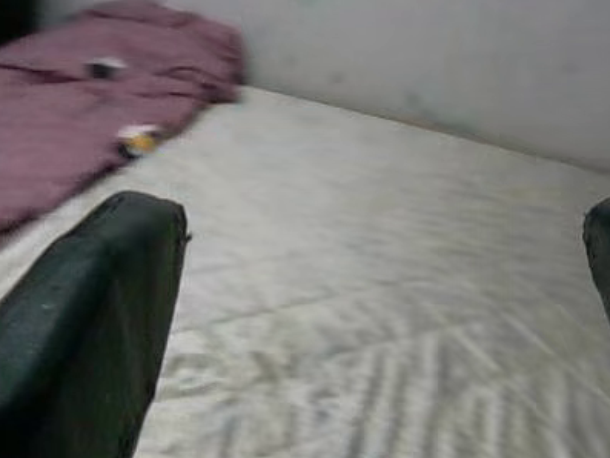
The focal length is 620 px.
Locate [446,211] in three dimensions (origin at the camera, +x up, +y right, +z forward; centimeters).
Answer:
(2.9, 22.6, 99.0)

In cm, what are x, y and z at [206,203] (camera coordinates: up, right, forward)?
(3.8, -13.8, 90.3)

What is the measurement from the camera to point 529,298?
813 millimetres

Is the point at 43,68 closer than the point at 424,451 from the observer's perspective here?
No

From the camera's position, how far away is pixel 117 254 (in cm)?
7.7

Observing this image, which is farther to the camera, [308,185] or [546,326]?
[308,185]

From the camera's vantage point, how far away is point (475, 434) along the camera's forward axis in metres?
0.600

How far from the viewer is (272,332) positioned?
68.7 centimetres

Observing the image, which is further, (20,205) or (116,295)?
(20,205)

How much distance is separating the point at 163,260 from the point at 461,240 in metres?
0.861

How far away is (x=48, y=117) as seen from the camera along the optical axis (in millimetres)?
1027

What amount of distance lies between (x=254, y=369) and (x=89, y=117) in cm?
60.7

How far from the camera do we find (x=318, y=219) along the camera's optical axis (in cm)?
91.2

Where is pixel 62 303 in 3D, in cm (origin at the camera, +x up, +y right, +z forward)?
(-0.8, -2.5, 6.7)

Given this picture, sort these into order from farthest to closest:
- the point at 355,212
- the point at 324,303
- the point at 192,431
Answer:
1. the point at 355,212
2. the point at 324,303
3. the point at 192,431

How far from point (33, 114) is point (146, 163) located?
216 mm

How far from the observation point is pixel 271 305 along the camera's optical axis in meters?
0.726

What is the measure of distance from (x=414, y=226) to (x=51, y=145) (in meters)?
0.552

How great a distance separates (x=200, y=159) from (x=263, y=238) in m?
0.255

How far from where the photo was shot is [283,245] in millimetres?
839

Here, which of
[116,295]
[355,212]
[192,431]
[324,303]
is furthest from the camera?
[355,212]

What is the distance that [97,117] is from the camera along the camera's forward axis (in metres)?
1.052

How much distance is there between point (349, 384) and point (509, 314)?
25.7 cm
